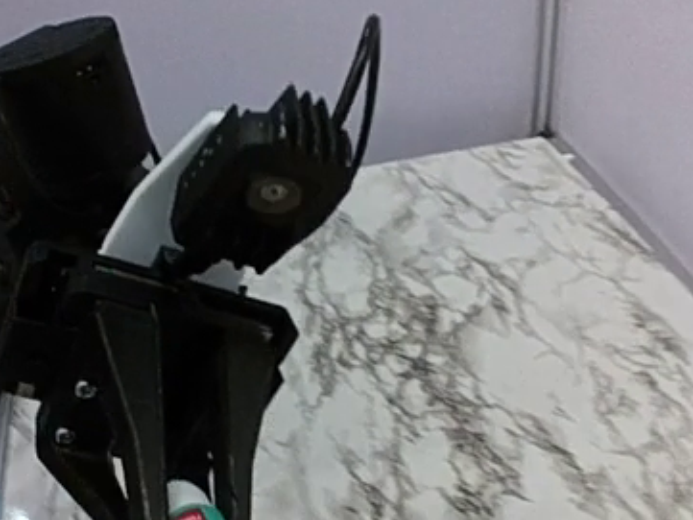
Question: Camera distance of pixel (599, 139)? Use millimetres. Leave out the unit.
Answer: 843

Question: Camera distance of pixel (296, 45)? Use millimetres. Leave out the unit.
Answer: 809

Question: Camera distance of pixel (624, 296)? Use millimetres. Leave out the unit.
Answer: 651

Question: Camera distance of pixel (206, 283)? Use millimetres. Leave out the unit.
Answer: 227

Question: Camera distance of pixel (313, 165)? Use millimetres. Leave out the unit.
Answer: 171

